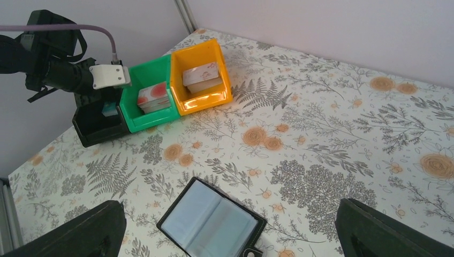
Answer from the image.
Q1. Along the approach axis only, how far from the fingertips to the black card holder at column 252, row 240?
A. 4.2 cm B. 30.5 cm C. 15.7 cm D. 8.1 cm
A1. C

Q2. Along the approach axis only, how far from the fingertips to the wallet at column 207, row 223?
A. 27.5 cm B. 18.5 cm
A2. B

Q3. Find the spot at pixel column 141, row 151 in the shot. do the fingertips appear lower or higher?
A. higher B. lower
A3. B

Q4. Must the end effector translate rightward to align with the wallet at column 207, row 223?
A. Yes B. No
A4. B

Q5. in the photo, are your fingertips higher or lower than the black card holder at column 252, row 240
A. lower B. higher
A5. B

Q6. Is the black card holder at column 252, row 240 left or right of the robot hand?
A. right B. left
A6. A

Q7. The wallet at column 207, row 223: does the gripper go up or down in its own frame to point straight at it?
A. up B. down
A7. B

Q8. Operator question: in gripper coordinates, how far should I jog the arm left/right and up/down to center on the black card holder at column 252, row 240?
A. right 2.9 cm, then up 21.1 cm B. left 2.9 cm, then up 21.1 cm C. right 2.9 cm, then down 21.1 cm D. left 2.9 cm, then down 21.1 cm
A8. C

